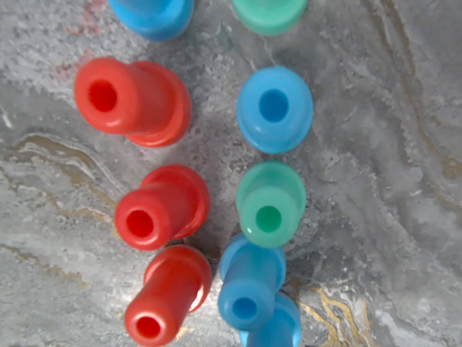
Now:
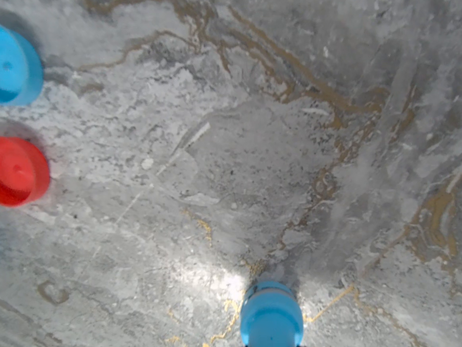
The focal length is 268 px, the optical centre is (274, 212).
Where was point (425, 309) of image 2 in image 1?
[3, 216]
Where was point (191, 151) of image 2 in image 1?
out of view
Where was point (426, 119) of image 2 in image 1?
out of view
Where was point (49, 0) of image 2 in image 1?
out of view
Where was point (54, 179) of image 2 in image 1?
out of view
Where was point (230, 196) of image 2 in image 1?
out of view
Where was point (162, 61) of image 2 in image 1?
out of view
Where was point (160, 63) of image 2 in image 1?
out of view
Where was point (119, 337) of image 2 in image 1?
out of view
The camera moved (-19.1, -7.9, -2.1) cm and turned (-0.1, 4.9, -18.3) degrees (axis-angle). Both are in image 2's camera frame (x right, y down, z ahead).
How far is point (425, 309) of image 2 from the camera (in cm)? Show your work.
Same point in image 1: (3, 216)
Lens distortion: small, but non-square pixels can throw off triangulation
Estimated depth ≈ 12.5 cm
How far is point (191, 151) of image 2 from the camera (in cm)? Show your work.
Same point in image 1: out of view, so can't triangulate
Estimated depth ≈ 11.0 cm
